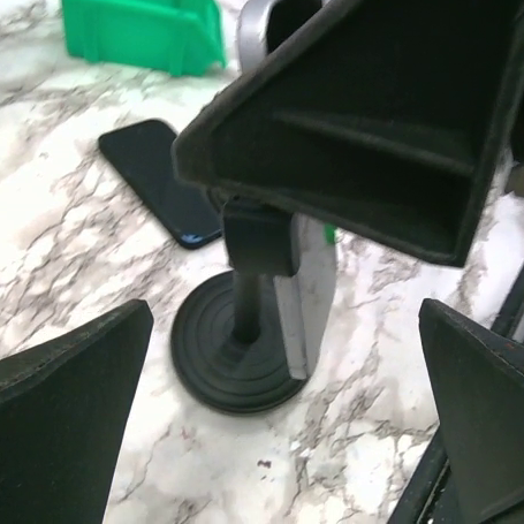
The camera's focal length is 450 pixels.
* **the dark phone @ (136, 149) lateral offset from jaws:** left 6.1 inches
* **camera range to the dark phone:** 16.9 inches
